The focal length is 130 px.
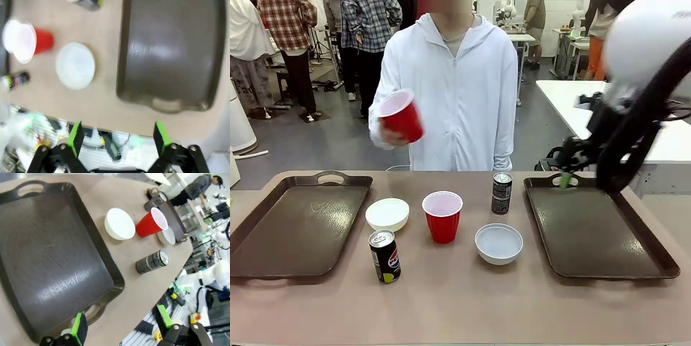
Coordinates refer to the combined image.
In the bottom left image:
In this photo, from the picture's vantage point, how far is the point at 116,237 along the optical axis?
0.395m

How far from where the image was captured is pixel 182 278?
2.953 feet

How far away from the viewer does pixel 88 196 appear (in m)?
0.423

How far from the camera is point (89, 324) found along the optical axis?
263mm

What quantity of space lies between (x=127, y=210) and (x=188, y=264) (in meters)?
2.484

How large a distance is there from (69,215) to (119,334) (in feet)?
1.232

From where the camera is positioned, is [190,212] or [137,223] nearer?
[137,223]

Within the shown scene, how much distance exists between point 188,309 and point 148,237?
735mm

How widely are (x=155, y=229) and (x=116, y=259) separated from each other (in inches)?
7.54

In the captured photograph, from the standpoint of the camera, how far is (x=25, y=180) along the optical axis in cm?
28.8

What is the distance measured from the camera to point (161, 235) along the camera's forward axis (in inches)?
22.37

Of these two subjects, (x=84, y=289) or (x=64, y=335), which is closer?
(x=64, y=335)

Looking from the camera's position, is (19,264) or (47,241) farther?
(47,241)

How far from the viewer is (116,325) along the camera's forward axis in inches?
13.31

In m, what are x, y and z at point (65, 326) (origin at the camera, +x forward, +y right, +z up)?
(0.253, -0.111, -0.145)

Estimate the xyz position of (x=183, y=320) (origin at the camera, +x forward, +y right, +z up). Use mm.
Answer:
(808, 507, -435)

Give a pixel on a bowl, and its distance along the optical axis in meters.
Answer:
[119,223], 0.402 meters

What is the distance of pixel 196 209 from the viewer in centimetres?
197.9
